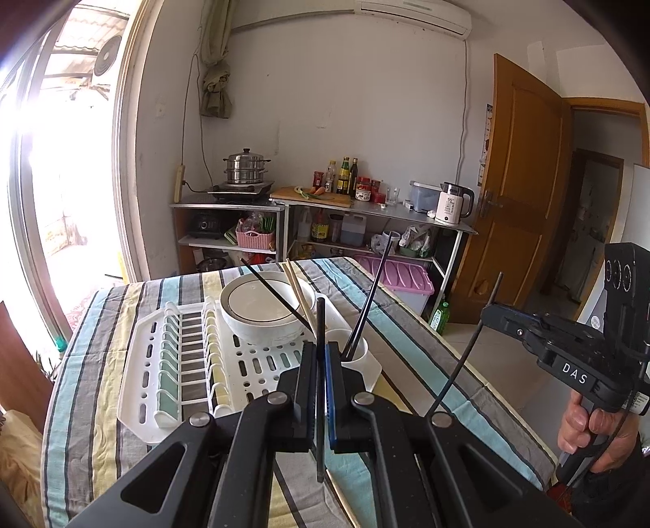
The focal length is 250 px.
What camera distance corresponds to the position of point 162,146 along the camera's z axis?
104.3 cm

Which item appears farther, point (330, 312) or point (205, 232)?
point (205, 232)

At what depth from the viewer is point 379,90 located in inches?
50.72

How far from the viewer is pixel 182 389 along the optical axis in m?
0.298

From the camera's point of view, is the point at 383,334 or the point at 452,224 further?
the point at 452,224

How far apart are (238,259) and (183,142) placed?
916 millimetres

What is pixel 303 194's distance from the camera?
1288mm

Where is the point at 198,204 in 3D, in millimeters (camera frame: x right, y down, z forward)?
(-718, -466, 1278)

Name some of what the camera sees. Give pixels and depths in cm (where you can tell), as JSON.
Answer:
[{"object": "white slotted plastic drying rack", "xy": [161, 358], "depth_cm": 32.2}, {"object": "small white cup-shaped utensil holder", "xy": [357, 351], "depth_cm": 34.2}, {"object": "thin black chopstick", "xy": [320, 325]}]

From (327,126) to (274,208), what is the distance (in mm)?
754

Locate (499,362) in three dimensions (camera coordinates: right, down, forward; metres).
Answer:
(1.218, 0.540, 1.342)

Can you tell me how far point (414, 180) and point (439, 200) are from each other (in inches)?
14.97

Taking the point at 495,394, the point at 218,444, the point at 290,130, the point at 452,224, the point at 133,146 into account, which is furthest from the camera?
the point at 290,130

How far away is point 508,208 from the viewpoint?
122.9cm

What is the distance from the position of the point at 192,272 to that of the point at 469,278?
1979mm

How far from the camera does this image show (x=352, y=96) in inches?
52.52

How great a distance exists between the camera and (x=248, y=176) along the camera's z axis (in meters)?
1.368

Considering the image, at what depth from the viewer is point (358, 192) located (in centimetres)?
151.5
